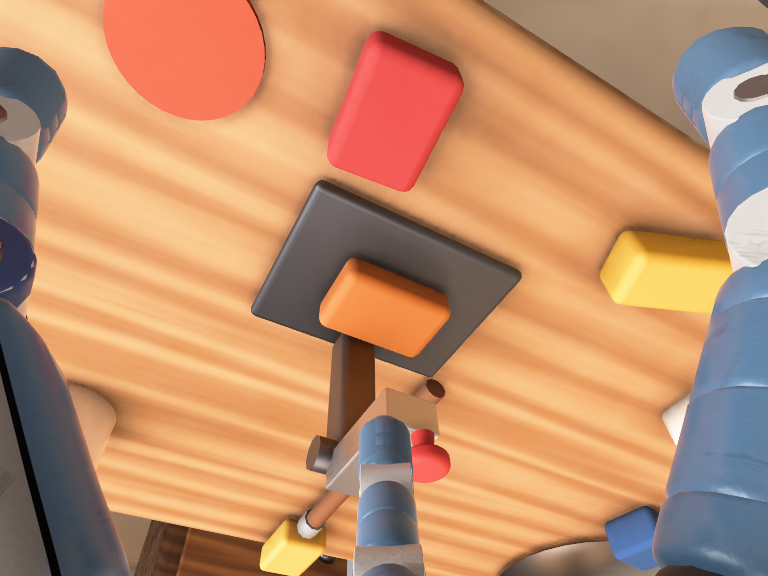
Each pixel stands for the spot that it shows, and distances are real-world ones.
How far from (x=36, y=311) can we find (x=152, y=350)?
3.78 inches

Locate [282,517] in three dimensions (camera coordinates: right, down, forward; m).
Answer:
(-0.131, 0.296, 0.674)

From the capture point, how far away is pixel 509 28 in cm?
31.4

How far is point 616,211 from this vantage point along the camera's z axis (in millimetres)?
389

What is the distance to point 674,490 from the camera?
57mm

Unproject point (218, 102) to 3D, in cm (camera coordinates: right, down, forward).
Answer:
(-10.3, -11.5, 32.4)

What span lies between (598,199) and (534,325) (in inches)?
5.09

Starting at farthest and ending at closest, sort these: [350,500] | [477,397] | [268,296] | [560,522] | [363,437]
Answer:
[560,522] → [350,500] → [477,397] → [268,296] → [363,437]

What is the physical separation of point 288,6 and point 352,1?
0.036 metres

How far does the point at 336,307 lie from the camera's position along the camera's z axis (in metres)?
0.389

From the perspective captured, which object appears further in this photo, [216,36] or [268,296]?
[268,296]

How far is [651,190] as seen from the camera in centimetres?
37.8

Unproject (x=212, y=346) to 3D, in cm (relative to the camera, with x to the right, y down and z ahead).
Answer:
(-15.4, 5.3, 46.9)

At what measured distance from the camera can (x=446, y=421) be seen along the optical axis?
55.1cm

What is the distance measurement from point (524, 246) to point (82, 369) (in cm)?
41.1

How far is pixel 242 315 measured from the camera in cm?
44.6

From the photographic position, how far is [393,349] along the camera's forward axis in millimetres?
419

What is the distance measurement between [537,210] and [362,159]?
14.5cm

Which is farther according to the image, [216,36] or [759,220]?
[216,36]

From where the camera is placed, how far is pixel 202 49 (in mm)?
304

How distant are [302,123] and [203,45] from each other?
72mm

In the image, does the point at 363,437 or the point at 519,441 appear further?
the point at 519,441

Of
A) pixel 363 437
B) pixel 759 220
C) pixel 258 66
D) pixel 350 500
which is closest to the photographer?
pixel 759 220
